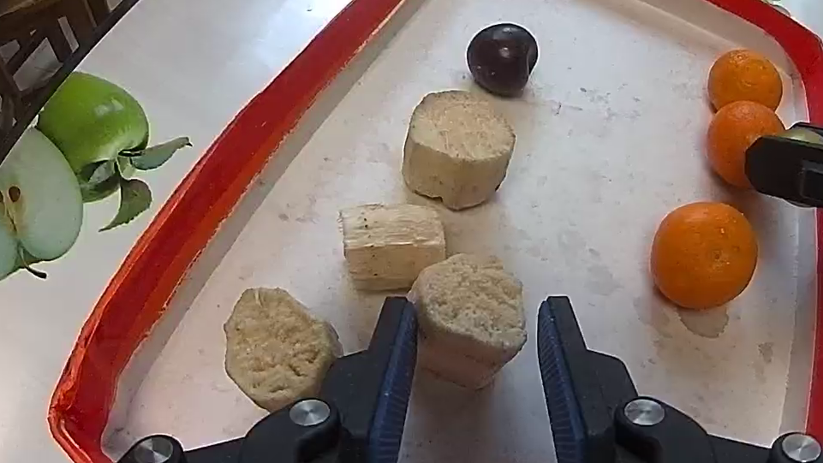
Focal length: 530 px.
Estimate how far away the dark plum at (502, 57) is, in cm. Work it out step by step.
Actual span ≈ 2.6 cm
Edges: (470, 41), (531, 72)
Span in pixels = √((531 - 470)² + (72 - 41)²) = 68 px
Depth = focal length × actual span / span in pixels = 530 × 2.6 / 68 = 20.3 cm
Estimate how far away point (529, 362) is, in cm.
14.9
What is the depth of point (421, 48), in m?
0.22
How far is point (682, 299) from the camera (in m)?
0.15
